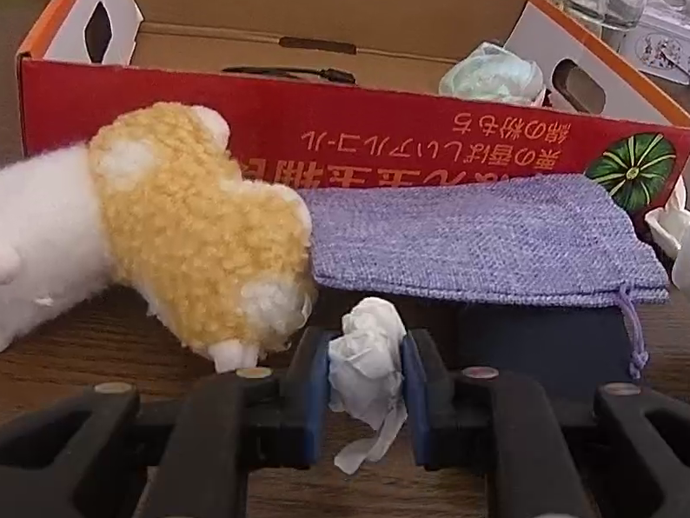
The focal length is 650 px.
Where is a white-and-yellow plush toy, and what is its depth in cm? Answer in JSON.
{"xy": [149, 204], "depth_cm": 19.1}
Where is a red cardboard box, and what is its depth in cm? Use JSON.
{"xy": [149, 20], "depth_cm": 43.8}
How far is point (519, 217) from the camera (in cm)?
24.7
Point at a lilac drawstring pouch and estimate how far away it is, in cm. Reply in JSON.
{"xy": [540, 240], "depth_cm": 23.7}
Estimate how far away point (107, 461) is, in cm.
7.5
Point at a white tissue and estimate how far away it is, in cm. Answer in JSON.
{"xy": [366, 365], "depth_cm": 13.0}
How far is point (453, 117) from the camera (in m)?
0.27
